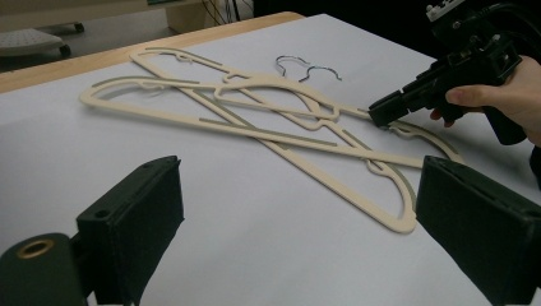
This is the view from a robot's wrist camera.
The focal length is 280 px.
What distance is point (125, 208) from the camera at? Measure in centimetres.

6.6 centimetres from the camera.

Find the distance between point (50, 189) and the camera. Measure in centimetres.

22.9 centimetres.

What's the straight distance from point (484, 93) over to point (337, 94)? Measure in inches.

About 6.5 inches, straight-line.

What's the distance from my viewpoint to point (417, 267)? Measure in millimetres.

Point (417, 267) sits about 209 millimetres away.

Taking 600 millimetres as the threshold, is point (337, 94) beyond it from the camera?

no

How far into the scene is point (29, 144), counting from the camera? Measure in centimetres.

I'd say 26.3 centimetres.

